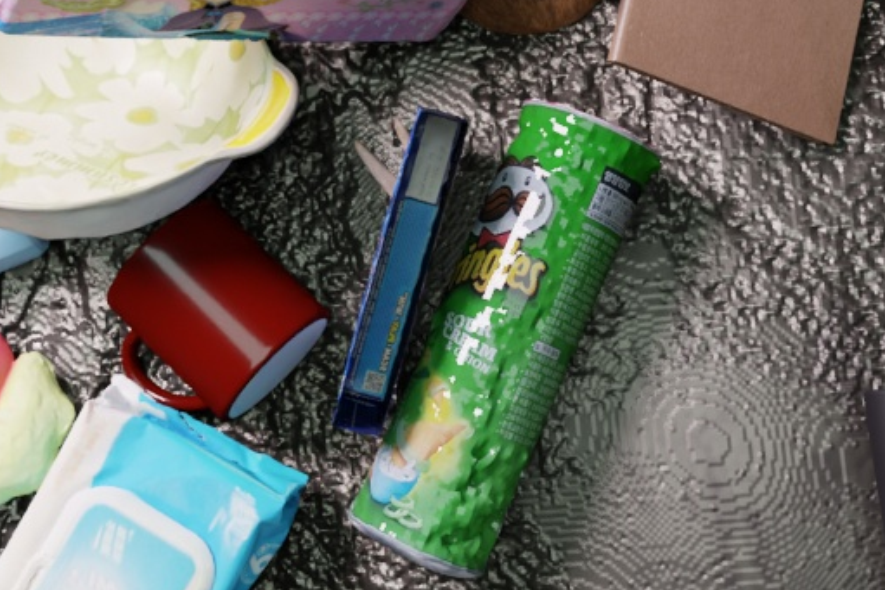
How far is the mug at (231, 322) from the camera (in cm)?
78.3
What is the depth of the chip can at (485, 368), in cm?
75.8
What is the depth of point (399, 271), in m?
0.739
